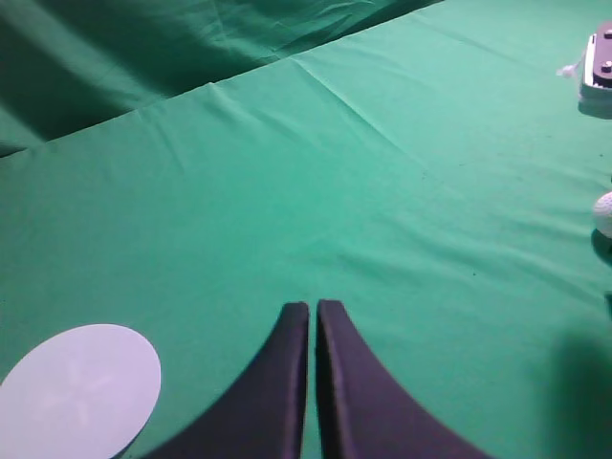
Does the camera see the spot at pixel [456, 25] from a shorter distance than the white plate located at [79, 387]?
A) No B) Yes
A)
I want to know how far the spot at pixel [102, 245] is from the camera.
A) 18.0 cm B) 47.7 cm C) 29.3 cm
B)
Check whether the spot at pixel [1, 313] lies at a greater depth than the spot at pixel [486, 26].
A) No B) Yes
A)
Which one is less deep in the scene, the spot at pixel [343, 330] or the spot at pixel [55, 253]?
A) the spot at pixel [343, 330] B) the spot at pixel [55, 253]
A)
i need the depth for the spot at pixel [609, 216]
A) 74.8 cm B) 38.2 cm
B)
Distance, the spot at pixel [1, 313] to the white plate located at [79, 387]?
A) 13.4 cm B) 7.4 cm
A)
